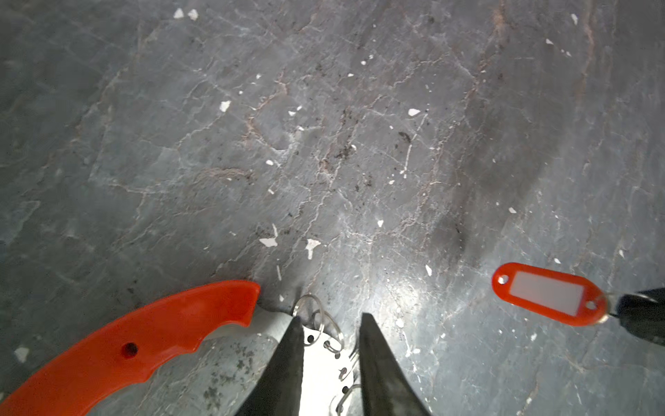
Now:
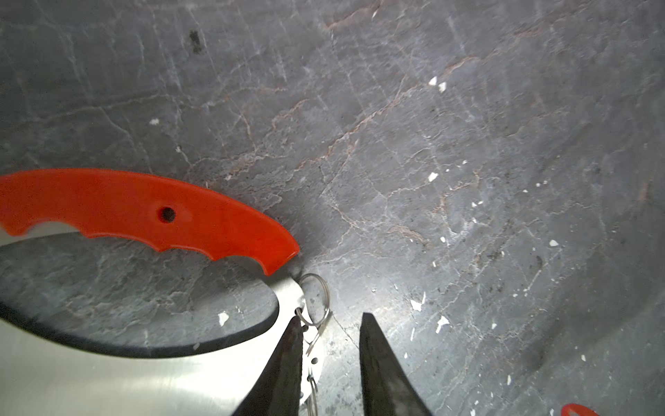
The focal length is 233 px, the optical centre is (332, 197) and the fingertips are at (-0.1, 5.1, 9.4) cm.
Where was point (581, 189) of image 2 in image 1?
[420, 46]
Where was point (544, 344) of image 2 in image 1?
[455, 216]
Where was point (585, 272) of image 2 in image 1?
[468, 125]
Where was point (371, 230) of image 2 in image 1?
[171, 189]
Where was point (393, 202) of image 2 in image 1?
[187, 151]
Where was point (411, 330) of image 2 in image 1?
[275, 269]
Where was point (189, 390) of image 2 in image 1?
out of view
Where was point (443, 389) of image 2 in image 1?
[348, 313]
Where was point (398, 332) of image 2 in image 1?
[258, 277]
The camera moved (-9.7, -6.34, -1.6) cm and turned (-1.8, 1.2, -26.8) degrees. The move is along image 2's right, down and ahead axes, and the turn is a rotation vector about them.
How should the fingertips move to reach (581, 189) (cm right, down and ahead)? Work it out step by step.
Match in image 1: (420, 46)
Lens distortion: small
Corrected for the turn = (420, 46) rotated by (1.8, -1.2, 26.8) degrees = (477, 93)
Shift in x = 477 - 581 = -104 px
Pixels from centre = 477 - 332 = 145 px
Depth = (focal length * move right - pixels from centre * move ahead) / shift = (233 * (-9.7) - 145 * (-1.6)) / (-104) = (-2260.1 - (-232)) / (-104) = -2028.1 / (-104) = 19.5 cm
Right of the camera = (x - centre x) * depth / focal length = (581 - 332) * 19.5 / 233 = 20.8 cm
Down from the camera = (y - centre y) * depth / focal length = (189 - 197) * 19.5 / 233 = -0.7 cm
From the fingertips = (right, down, depth) - fingertips = (20.8, -0.7, 19.5) - (-0.1, 5.1, 9.4) = (20.9, -5.8, 10.1) cm
Between the fingers? no
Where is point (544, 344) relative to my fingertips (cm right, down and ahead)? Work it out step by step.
Match in image 1: (455, 216)
Lens distortion: small
Corrected for the turn = (455, 216) rotated by (1.8, -1.2, 26.8) degrees = (429, 260)
Shift in x = 429 - 544 = -115 px
Pixels from centre = 429 - 332 = 97 px
Depth = (focal length * move right - pixels from centre * move ahead) / shift = (233 * (-9.7) - 97 * (-1.6)) / (-115) = (-2260.1 - (-155.2)) / (-115) = -2104.9 / (-115) = 18.3 cm
Right of the camera ~ 16.7 cm
Down from the camera ~ 10.9 cm
From the fingertips = (right, down, depth) - fingertips = (16.7, 10.9, 18.3) - (-0.1, 5.1, 9.4) = (16.8, 5.8, 8.9) cm
Between the fingers? no
